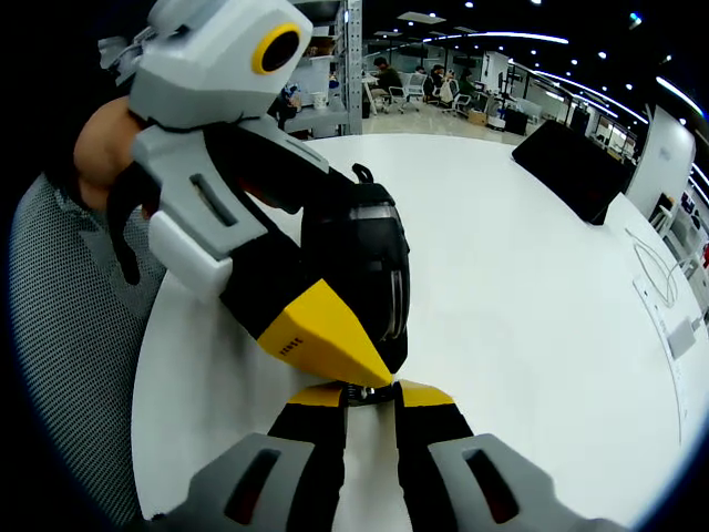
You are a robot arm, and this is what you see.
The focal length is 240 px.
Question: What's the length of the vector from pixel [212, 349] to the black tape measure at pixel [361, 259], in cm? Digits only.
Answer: 13.2

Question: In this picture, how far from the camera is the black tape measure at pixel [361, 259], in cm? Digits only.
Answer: 8.3

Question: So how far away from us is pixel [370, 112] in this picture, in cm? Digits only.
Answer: 346.8

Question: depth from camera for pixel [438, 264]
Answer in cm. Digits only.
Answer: 18.4

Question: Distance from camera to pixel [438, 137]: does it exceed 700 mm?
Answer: Nope

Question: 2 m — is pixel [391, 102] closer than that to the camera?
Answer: Nope

